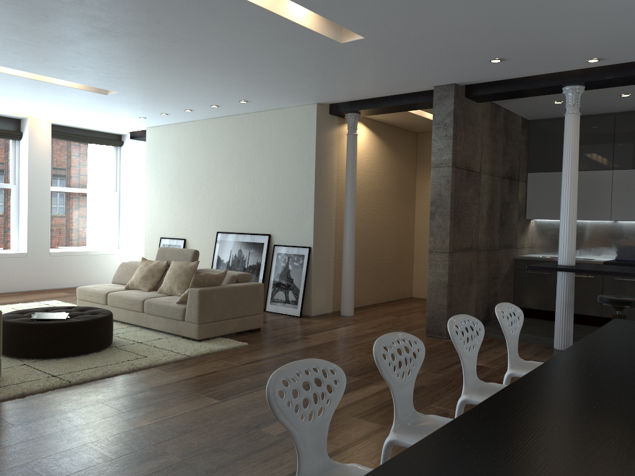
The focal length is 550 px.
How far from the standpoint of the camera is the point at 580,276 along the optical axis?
25.1 feet

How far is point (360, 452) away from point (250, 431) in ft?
2.40

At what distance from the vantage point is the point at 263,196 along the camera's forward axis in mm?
8312

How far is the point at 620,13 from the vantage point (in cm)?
419

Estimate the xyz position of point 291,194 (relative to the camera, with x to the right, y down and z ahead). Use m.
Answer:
(-0.38, -0.62, 7.97)

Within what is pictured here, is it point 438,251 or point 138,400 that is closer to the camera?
point 138,400

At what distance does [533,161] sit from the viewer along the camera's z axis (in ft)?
27.8

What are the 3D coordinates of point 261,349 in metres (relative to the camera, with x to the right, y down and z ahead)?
(-0.58, 1.16, 5.71)

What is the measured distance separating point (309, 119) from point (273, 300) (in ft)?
8.68

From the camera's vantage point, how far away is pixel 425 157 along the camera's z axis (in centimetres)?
987

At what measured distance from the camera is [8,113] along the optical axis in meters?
9.19

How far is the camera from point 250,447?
3.27m

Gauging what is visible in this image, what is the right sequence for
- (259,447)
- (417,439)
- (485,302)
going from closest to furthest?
(417,439)
(259,447)
(485,302)

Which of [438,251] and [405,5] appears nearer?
[405,5]

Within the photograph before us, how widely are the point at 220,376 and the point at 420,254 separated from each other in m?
5.95

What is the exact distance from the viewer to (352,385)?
4545 mm

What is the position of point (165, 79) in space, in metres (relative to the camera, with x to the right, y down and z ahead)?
(-1.81, -1.89, 6.55)

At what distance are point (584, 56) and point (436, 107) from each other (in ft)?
5.64

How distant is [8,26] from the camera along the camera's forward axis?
4859 millimetres

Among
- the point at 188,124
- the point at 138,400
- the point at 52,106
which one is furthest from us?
the point at 188,124

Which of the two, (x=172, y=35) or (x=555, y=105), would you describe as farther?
(x=555, y=105)

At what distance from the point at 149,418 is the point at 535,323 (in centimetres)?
582

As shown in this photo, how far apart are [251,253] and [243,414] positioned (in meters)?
4.71
